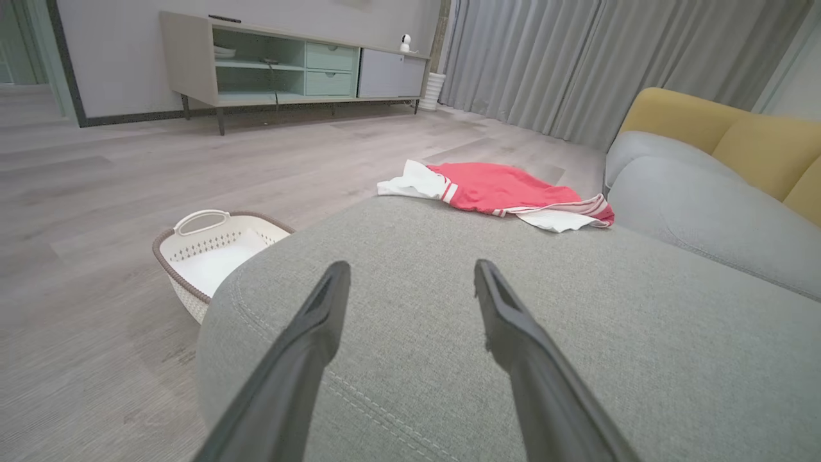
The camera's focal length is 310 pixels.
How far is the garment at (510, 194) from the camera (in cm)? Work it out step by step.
True size: about 32.7 cm
Edges: (403, 171), (613, 216)
Apparent size = sqrt((613 - 403)^2 + (216 - 171)^2) = 215 px
Distance = focal length * true size / apparent size = 310 * 32.7 / 215 = 47.1 cm
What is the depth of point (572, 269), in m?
0.333
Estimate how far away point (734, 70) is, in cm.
259.4
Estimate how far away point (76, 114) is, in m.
1.334
